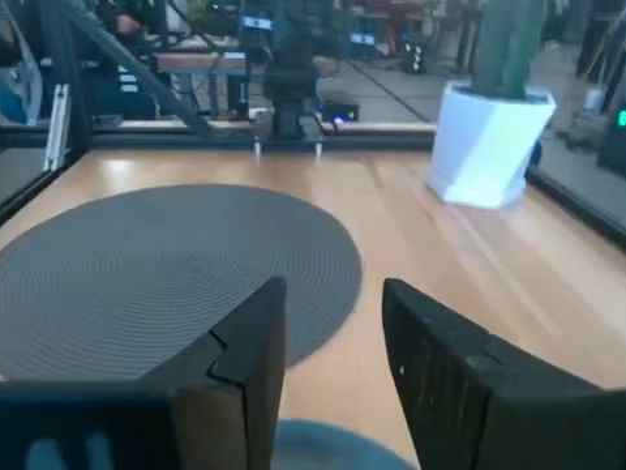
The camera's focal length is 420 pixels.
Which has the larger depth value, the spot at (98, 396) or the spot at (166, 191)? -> The spot at (166, 191) lies farther out.
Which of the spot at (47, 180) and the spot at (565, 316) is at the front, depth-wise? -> The spot at (565, 316) is closest.
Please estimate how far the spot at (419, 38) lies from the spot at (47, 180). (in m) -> approx 3.683 meters
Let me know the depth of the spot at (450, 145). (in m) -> That's 0.569 meters.
